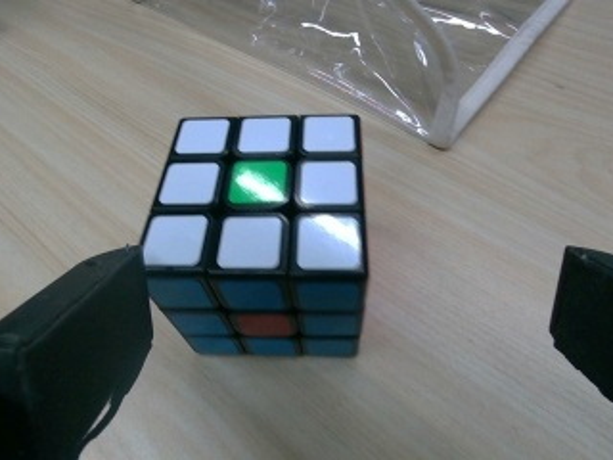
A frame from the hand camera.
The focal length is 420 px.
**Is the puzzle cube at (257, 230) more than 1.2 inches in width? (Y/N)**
Y

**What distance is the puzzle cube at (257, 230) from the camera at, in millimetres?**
102 millimetres

